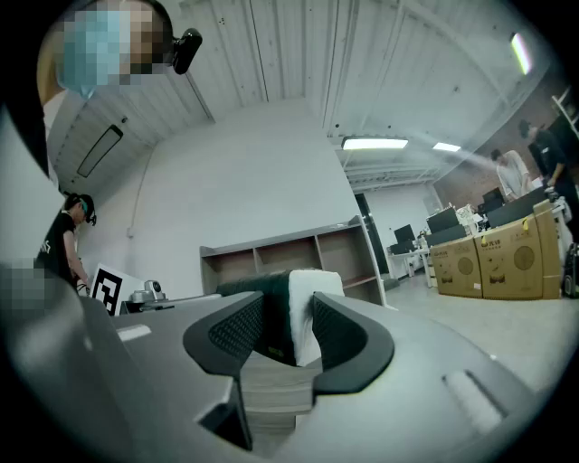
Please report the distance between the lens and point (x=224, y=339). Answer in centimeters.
6.1
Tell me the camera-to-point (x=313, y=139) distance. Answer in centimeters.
101.0
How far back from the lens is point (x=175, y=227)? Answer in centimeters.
84.6
